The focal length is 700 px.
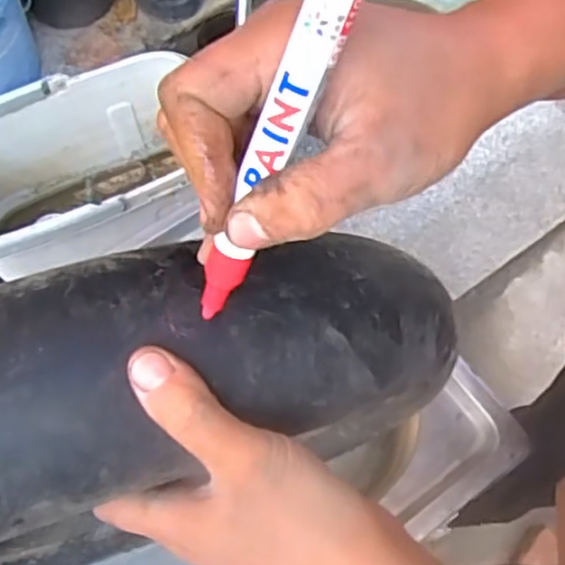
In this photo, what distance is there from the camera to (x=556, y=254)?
1488mm

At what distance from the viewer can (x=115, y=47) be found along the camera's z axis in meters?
1.151

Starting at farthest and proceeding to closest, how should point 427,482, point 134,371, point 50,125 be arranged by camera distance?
point 50,125 > point 427,482 > point 134,371

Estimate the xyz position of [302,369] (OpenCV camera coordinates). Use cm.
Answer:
(0.8, 3.6, 29.1)

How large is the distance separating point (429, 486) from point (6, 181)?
2.803 ft

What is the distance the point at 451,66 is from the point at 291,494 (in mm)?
159

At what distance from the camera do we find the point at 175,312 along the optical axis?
26.9cm

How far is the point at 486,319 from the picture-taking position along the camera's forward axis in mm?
1439

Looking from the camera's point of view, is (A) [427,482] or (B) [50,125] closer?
(A) [427,482]

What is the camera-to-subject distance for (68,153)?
116.5cm

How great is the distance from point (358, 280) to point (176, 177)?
707 mm

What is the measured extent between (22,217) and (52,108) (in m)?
0.217

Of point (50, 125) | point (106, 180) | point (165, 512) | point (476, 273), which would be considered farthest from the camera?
point (476, 273)

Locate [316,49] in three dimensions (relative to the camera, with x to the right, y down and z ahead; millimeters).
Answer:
(9, -65, 194)

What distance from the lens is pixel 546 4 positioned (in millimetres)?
250

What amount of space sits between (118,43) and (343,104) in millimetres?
1037

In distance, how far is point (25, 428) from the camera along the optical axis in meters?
0.246

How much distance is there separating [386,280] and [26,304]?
165 millimetres

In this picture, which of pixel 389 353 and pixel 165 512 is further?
pixel 389 353

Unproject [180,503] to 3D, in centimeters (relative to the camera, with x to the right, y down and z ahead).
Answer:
(-4.2, 9.0, 28.8)

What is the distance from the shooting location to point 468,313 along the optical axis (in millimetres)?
1443

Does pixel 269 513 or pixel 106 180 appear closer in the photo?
pixel 269 513

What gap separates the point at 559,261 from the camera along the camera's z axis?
148.3 centimetres
